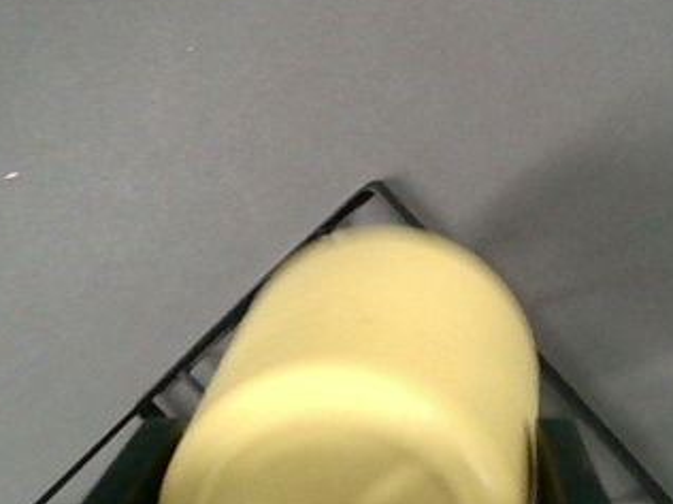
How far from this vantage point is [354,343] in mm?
142

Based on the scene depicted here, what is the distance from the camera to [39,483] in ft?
1.189

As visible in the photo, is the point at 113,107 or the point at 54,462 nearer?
the point at 113,107

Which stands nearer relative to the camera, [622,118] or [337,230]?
[622,118]

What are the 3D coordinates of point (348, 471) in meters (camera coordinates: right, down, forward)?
(0.002, 0.034, 0.133)

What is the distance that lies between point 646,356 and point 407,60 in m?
0.135

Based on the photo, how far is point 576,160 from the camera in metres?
0.278

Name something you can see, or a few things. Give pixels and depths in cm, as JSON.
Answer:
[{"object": "yellow cup", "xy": [348, 481], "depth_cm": 13.4}, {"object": "black cup holder", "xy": [378, 194], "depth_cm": 29.7}]

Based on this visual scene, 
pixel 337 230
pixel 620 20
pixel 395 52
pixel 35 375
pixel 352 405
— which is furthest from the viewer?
pixel 35 375

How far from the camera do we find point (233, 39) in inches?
11.63

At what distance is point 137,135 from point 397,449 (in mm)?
214

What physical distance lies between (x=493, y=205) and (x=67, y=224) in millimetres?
165

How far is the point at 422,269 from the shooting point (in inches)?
6.87

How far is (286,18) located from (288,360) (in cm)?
18.0

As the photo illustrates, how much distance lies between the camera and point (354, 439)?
13.2 centimetres

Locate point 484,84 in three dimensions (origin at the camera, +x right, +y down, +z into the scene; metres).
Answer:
(0.051, -0.058, 0.279)

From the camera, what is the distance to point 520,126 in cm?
28.0

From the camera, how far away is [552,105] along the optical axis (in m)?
0.275
